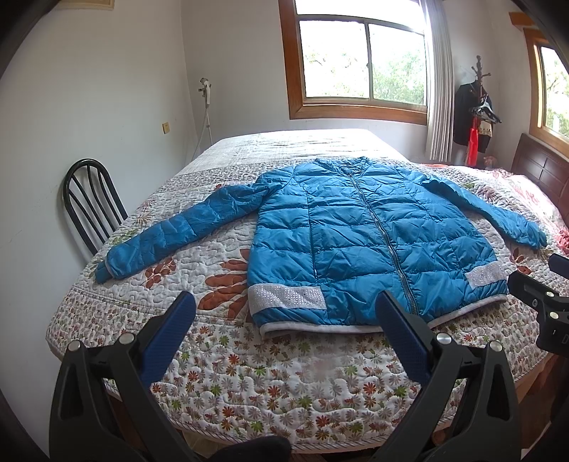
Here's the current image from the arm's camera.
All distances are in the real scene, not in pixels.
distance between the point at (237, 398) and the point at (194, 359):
7.7 centimeters
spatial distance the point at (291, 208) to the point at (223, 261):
17.8 centimeters
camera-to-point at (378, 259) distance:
30.0 centimeters
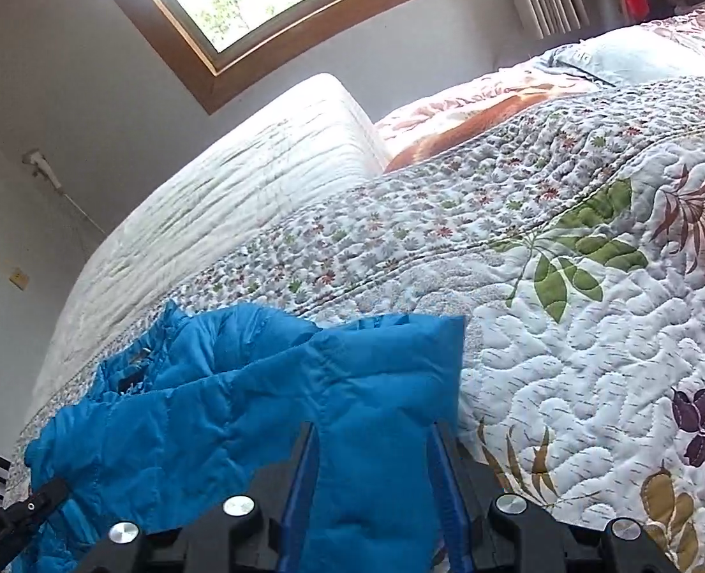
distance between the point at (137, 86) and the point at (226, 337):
168.5 centimeters
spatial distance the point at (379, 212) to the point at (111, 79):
172.6 centimeters
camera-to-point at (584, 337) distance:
19.9 centimeters
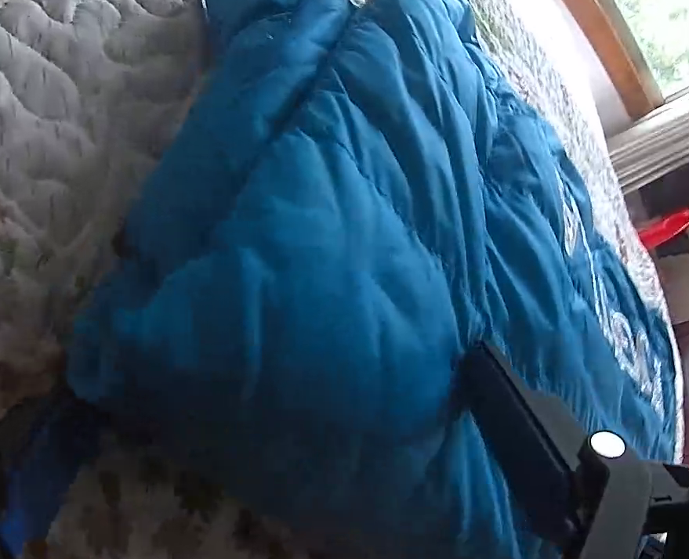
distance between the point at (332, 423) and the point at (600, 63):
233.2 centimeters
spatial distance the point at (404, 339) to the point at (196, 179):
5.4 centimeters
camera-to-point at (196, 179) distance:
9.7 centimeters
